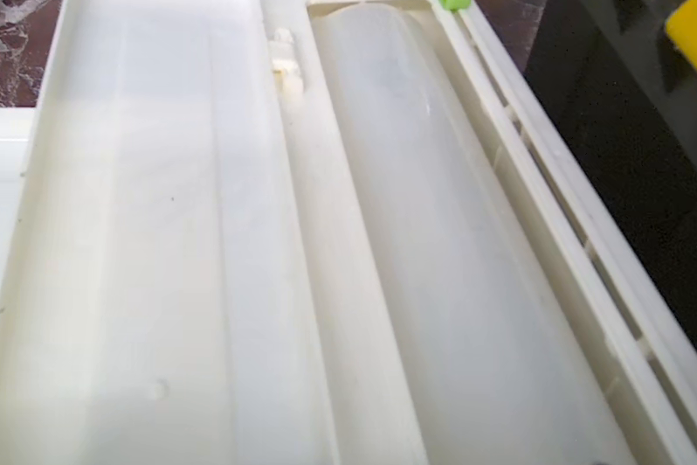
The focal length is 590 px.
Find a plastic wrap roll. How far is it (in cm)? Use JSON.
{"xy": [513, 414], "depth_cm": 14.2}
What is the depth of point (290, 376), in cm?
14.1
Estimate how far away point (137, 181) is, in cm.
17.4
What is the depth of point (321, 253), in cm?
16.6
